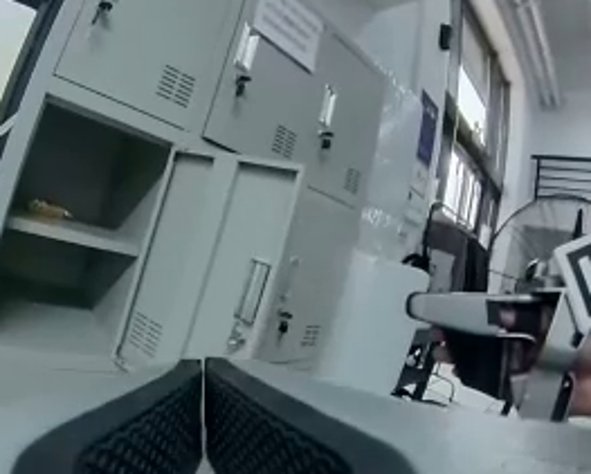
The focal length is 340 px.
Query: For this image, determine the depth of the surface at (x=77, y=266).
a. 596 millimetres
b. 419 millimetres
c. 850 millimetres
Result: c
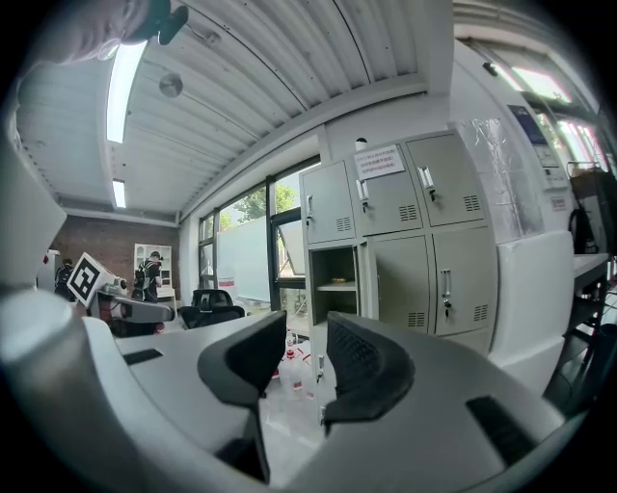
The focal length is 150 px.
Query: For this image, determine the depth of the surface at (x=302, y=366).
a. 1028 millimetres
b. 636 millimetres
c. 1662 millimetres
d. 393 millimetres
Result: a
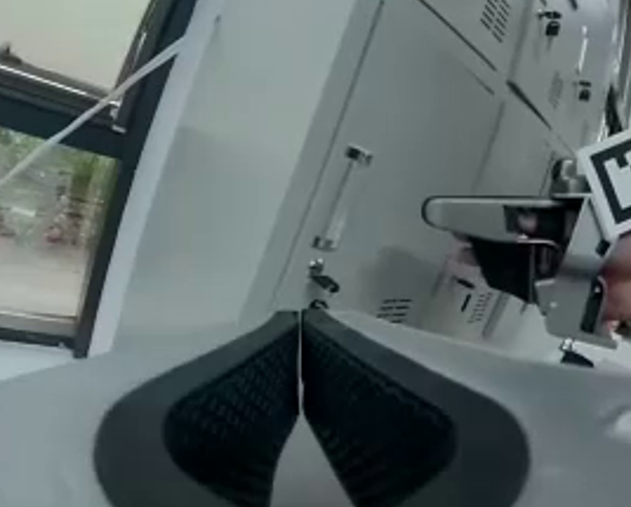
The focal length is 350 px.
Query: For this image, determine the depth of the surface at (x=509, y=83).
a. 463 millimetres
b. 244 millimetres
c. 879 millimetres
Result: a
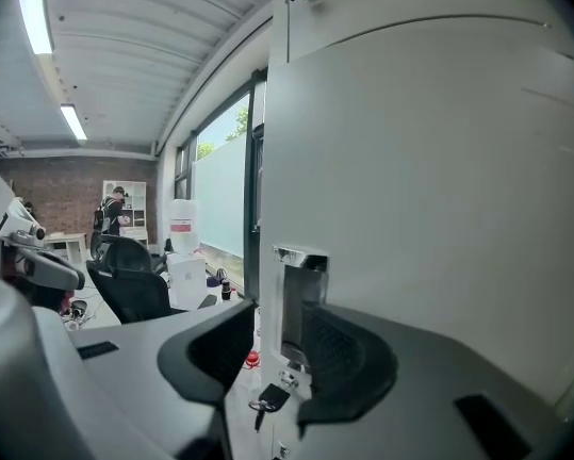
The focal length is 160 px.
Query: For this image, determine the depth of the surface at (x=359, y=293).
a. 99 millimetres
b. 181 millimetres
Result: a
